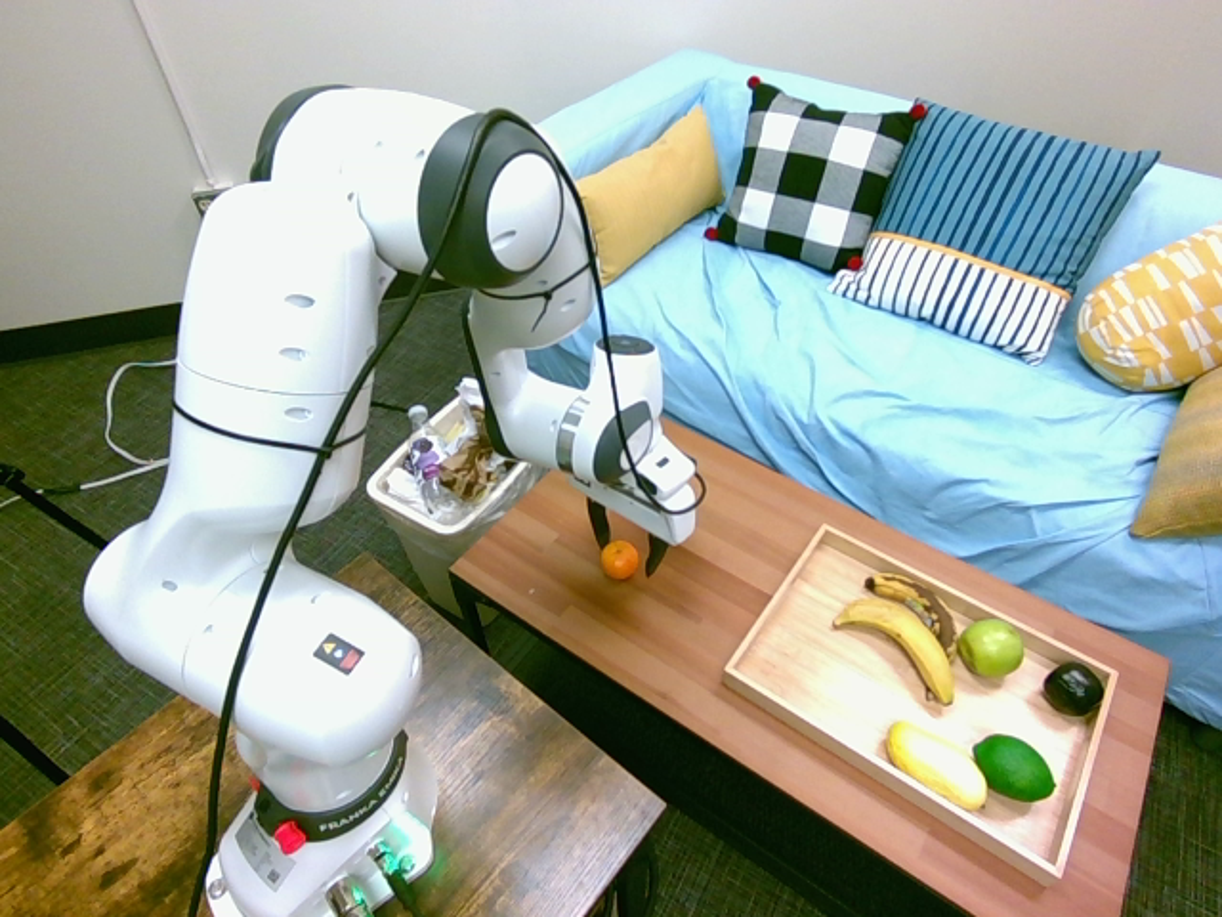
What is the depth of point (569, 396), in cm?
86.2
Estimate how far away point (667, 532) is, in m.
0.98
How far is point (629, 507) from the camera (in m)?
1.01
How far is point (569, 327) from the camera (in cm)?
64.3
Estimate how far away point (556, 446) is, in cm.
84.0
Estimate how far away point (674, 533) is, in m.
0.97
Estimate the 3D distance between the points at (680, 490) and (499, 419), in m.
0.25
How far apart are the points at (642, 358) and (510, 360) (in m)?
0.19
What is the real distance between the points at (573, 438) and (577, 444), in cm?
0.8
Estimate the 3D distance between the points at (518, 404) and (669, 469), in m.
0.22
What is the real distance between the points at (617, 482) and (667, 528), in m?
0.16
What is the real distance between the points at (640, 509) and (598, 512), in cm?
10.2
